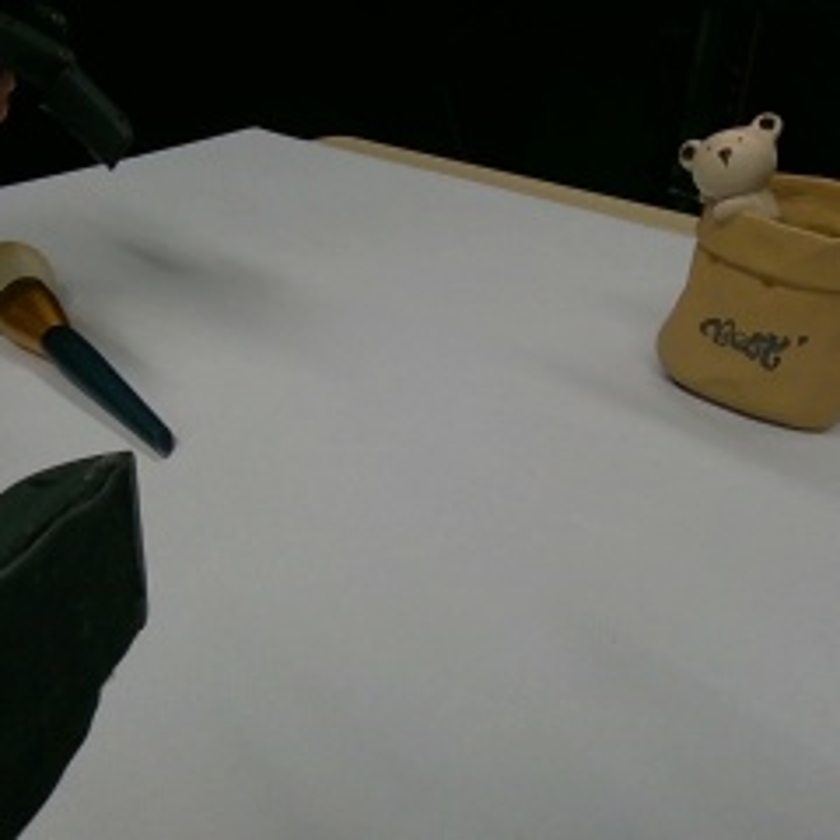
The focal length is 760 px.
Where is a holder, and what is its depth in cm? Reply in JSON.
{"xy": [792, 299], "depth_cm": 26.5}
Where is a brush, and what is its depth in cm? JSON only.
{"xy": [50, 334], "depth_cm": 32.5}
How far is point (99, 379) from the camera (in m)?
0.30
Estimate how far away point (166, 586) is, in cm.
22.8
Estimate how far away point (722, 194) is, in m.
0.27
